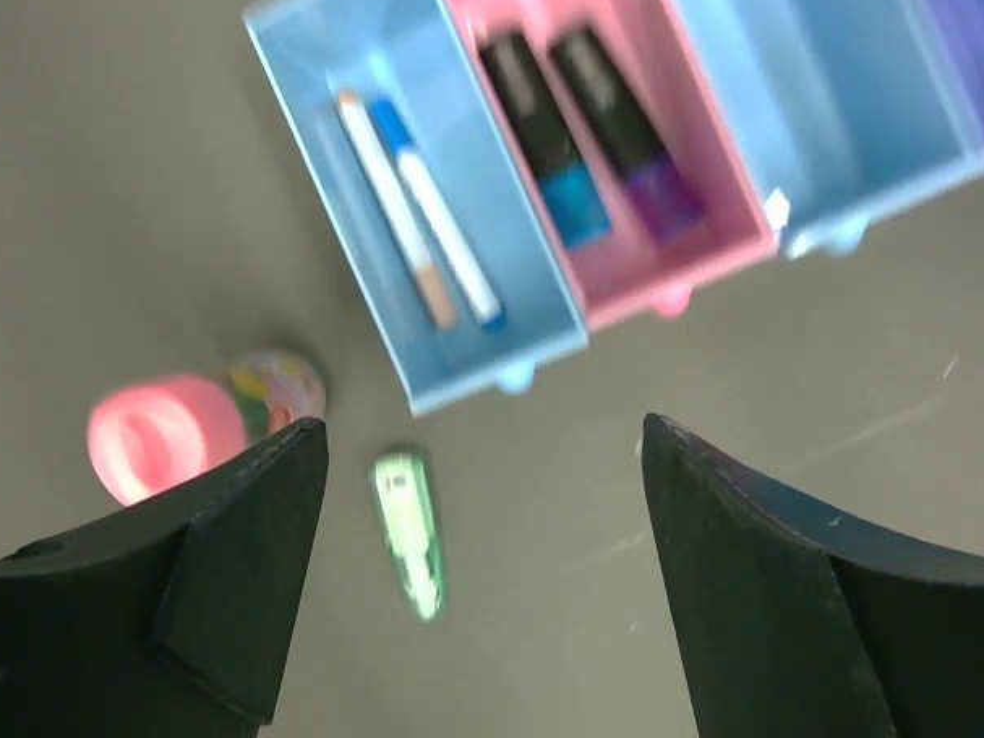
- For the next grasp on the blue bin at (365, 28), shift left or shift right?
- Left.
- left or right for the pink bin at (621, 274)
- Right.
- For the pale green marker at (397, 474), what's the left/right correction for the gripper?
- Left 1.6 in.
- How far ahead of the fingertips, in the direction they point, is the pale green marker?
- Around 2.9 in.
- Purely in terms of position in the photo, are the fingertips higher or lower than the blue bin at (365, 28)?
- Lower.
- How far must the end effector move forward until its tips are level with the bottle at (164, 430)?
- Around 1.2 in.
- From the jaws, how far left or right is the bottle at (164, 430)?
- Left 4.1 in.
